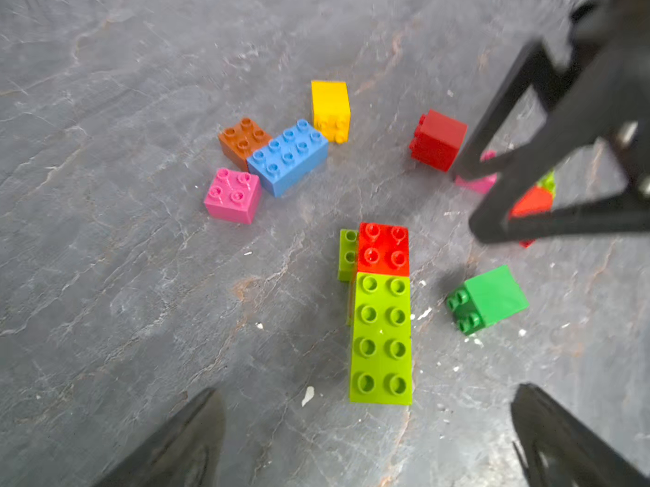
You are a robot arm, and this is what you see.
Between the lime bar and the yellow brick, the one lying at greater depth is the yellow brick.
For the yellow brick, the width is 0.033m.
A grasp on the lime bar requires a jaw opening of about 0.031m.
Judging by eye, the red square is 0.192m from the camera.
